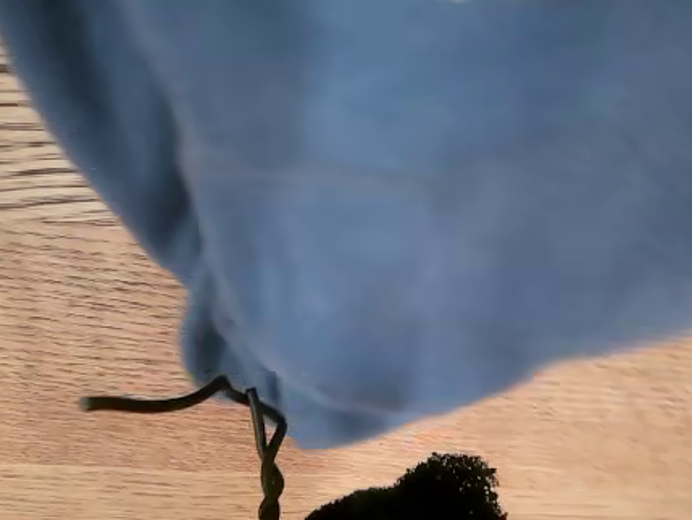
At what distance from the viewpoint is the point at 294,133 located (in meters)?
0.093

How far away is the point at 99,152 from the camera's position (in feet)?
0.318

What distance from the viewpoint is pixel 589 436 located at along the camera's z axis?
0.518 feet

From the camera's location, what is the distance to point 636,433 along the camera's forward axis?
0.158 metres

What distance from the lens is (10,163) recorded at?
115mm

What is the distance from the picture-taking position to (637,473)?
166 millimetres

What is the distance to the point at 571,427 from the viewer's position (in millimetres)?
156

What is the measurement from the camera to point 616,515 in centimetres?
17.7

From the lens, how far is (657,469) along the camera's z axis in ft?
0.543
